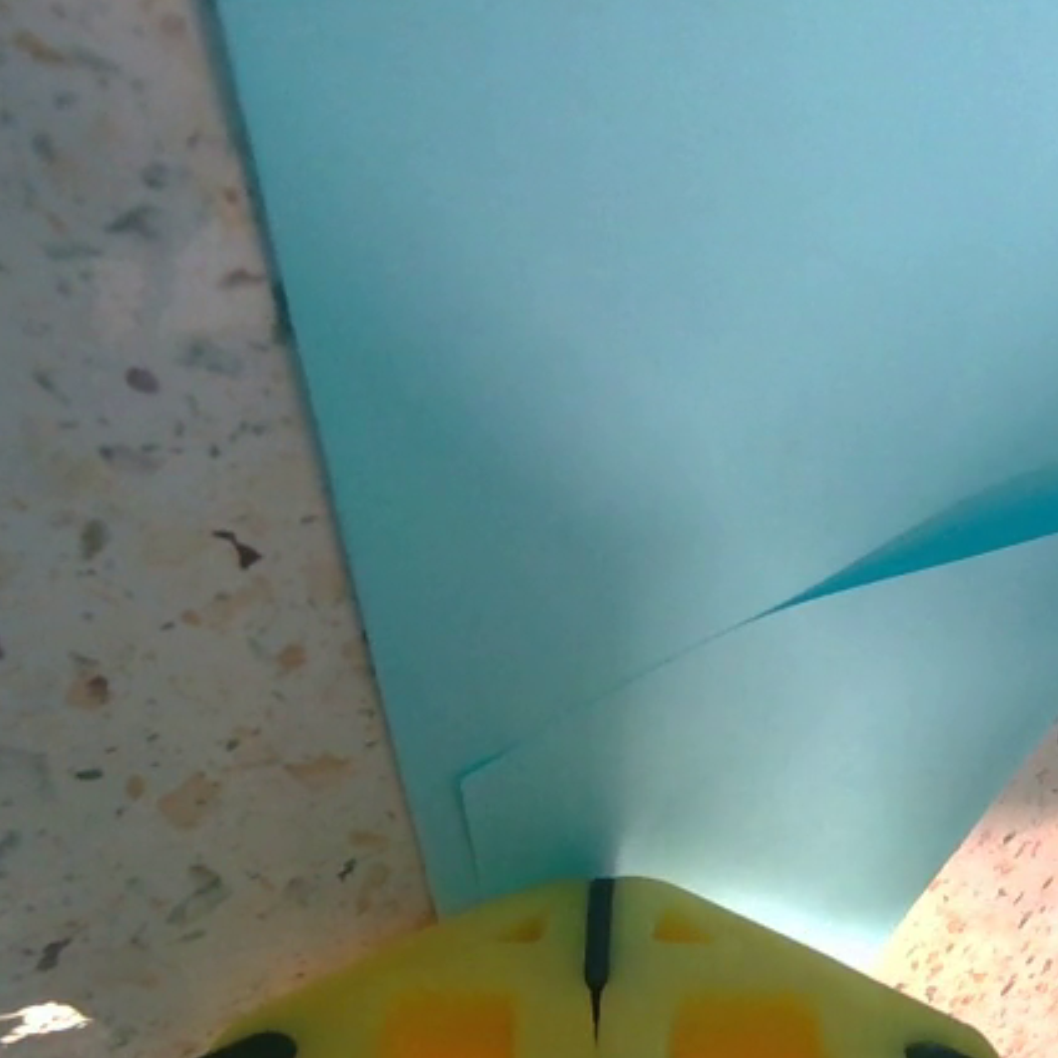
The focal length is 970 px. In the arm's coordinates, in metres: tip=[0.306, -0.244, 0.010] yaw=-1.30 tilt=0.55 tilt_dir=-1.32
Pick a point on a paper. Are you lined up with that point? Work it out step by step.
Paper: at (775, 339)
Going straight down, the gripper lands at: (587, 916)
Gap right in the picture ≈ 0.019 m
Gap up in the picture ≈ 0.054 m
Picture right, in the arm's axes = (cos(yaw), sin(yaw)) = (cos(-1.30), sin(-1.30)) = (0.267, -0.964)
Picture up, in the arm's axes = (-sin(yaw), cos(yaw)) = (0.964, 0.267)
Move = gap right * picture right + gap up * picture up = 0.019 * (0.267, -0.964) + 0.054 * (0.964, 0.267) = (0.057, -0.004) m
Target = tip + move = (0.306, -0.244) + (0.057, -0.004) = (0.363, -0.248) m
Length of the move = sqrt(0.057^2 + (-0.004)^2) = 0.057 m
Lined up (within 0.02 m)? 0.057 >= 0.02, so no
